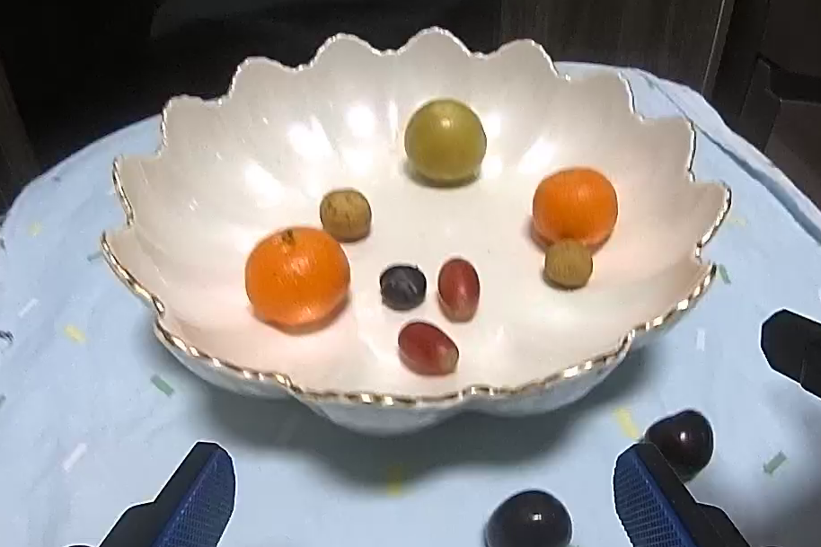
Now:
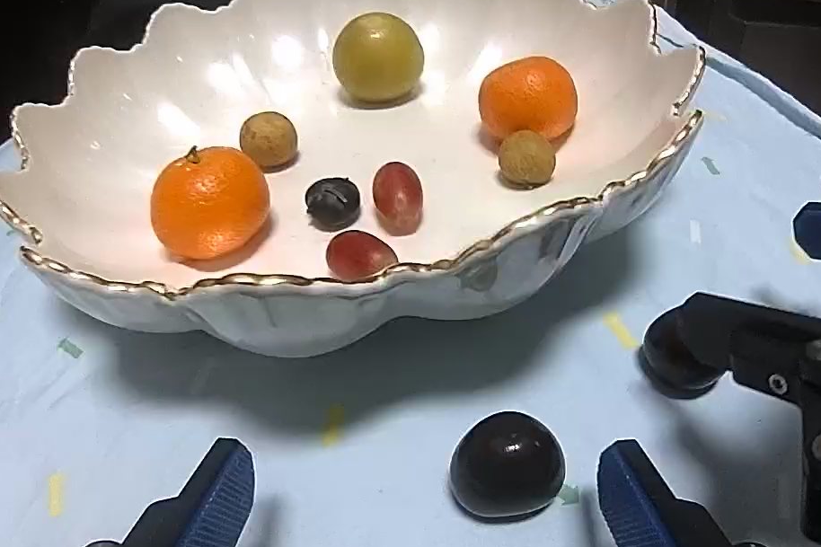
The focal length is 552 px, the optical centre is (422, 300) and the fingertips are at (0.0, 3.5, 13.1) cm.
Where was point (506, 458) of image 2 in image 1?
[530, 524]
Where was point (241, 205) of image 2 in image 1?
[326, 284]
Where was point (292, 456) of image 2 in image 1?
[359, 502]
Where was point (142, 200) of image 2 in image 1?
[231, 259]
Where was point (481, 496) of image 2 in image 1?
out of view
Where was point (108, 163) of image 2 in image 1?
[201, 218]
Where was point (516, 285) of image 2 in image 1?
[558, 399]
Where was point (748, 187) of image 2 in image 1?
[753, 296]
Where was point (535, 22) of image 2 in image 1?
[587, 124]
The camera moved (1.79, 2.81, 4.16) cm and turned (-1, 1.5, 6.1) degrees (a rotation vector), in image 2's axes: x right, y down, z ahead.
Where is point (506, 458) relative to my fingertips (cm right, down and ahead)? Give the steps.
In image 1: (530, 524)
Lens distortion: too large to triangulate
Depth ≈ 12.3 cm
Right of the camera = (x - centre x) · depth / focal length = (506 - 422) · 12.3 / 552 = 1.9 cm
Down from the camera = (y - centre y) · depth / focal length = (458 - 300) · 12.3 / 552 = 3.5 cm
Offset = (right, down, depth) - fingertips = (1.9, 3.5, 12.3) - (0.0, 3.5, 13.1) = (1.9, 0.0, -0.8) cm
Between the fingers? yes
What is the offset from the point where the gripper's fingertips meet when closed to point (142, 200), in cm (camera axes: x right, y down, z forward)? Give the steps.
In image 1: (231, 259)
Lens distortion: too large to triangulate
Depth ≈ 22.0 cm
Right of the camera ≈ -12.5 cm
Down from the camera ≈ -4.4 cm
Offset = (right, down, depth) - fingertips = (-12.5, -4.4, 22.0) - (0.0, 3.5, 13.1) = (-12.5, -7.9, 8.9) cm
Between the fingers? no
